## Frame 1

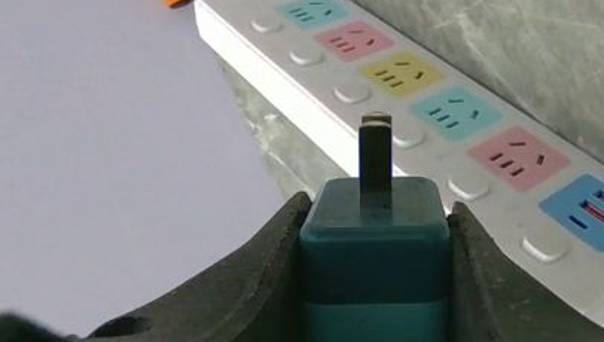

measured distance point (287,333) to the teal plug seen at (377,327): 23 millimetres
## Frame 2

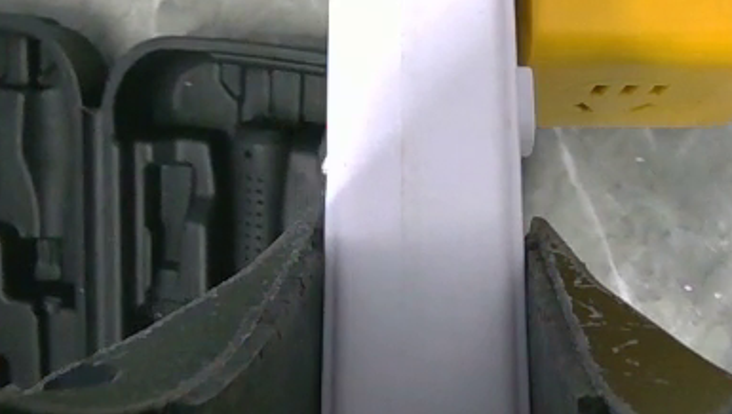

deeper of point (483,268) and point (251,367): point (483,268)
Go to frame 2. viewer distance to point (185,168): 314 millimetres
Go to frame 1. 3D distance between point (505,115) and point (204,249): 434 millimetres
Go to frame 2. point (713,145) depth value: 271 millimetres
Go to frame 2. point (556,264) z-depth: 114 millimetres
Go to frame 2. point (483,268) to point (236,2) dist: 222 millimetres
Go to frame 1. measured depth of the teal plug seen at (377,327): 113 millimetres
